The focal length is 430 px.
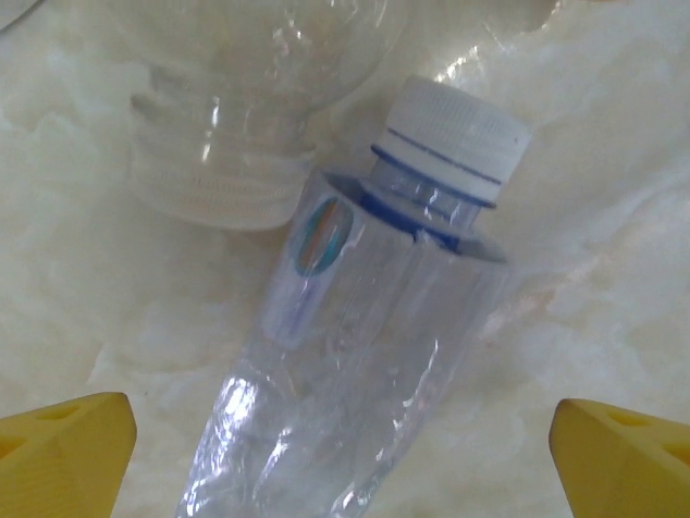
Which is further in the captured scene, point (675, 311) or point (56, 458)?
point (675, 311)

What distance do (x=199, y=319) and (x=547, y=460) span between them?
0.15 metres

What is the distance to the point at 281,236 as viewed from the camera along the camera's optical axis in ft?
0.46

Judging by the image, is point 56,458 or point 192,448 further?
point 192,448

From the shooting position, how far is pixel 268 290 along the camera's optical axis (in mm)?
144

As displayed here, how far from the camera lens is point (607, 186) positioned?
0.13 meters

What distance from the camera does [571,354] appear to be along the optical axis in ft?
0.50

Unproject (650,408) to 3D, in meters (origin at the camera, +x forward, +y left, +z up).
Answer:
(0.161, -0.115, -0.056)

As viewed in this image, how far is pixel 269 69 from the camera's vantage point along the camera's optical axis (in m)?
0.12

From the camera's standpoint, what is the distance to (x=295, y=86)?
4.89 inches

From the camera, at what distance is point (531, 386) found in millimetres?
159

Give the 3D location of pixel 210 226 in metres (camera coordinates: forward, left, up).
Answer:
(0.141, 0.044, 0.011)

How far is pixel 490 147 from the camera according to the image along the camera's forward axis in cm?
9.0

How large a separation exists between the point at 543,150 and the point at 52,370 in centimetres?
19.4

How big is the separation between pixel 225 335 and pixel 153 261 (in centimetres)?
3.6

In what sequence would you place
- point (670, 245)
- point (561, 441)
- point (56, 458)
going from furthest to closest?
1. point (670, 245)
2. point (561, 441)
3. point (56, 458)

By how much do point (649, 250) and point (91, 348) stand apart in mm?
200
